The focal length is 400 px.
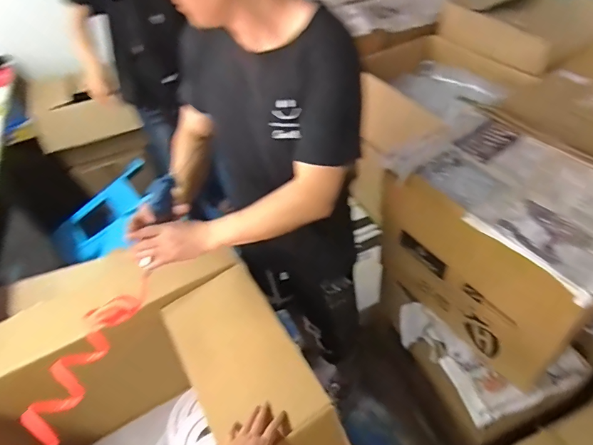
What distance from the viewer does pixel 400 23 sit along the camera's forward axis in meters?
1.697

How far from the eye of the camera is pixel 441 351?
1.025m

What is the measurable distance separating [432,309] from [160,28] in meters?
1.315

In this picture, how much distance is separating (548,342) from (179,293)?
2.673 feet

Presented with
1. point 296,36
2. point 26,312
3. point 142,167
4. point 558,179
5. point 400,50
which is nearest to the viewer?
point 296,36

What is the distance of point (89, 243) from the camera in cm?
185.6

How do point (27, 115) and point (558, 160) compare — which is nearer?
point (558, 160)

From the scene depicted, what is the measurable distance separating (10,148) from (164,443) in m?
1.883

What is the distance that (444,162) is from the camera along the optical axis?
92.7 cm

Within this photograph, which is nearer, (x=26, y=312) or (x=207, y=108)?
(x=207, y=108)

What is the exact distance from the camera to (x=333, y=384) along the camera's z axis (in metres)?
1.471

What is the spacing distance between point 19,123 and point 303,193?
209.0 cm

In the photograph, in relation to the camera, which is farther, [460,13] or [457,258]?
[460,13]

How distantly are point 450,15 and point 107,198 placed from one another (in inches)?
67.11

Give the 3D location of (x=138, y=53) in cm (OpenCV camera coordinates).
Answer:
(-57.7, -62.4, 154.1)

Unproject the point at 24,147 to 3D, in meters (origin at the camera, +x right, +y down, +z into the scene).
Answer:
(-1.426, -0.393, 2.254)

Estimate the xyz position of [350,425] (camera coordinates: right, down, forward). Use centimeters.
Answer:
(19.5, 72.7, 143.6)

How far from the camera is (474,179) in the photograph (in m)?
0.909

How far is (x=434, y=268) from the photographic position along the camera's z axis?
3.239ft

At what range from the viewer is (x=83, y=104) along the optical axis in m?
2.087

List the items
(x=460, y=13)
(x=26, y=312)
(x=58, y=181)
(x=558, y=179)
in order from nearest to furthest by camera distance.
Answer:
1. (x=558, y=179)
2. (x=26, y=312)
3. (x=460, y=13)
4. (x=58, y=181)

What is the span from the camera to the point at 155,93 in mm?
1700

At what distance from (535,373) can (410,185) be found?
1.718 ft
